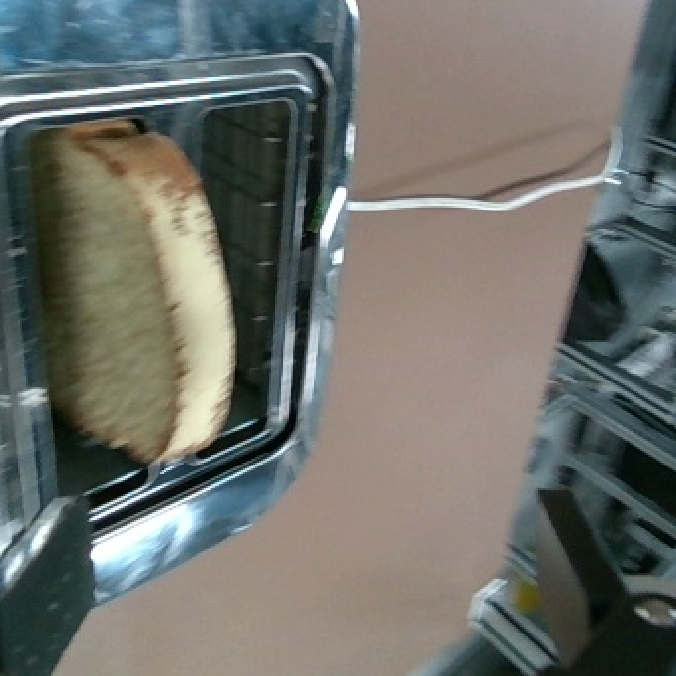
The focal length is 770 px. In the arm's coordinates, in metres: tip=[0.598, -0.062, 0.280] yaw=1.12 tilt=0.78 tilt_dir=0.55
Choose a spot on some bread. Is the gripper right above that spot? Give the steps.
Bread: pixel (135, 289)
Spot straight below the gripper: (129, 320)
Error right in the picture: about 0.003 m
Error up in the picture: about 0.009 m
Picture right, in the arm's axes = (cos(yaw), sin(yaw)) = (cos(1.12), sin(1.12)) = (0.436, 0.900)
Picture up, in the arm's axes = (-sin(yaw), cos(yaw)) = (-0.900, 0.436)
Move = error right * picture right + error up * picture up = 0.003 * (0.436, 0.900) + 0.009 * (-0.900, 0.436) = (-0.007, 0.007) m
New position = tip + move = (0.598, -0.062) + (-0.007, 0.007) = (0.591, -0.055) m
Distance to move = sqrt((-0.007)^2 + 0.007^2) = 0.010 m
Lined up (within 0.02 m)? 0.010 < 0.02, so yes
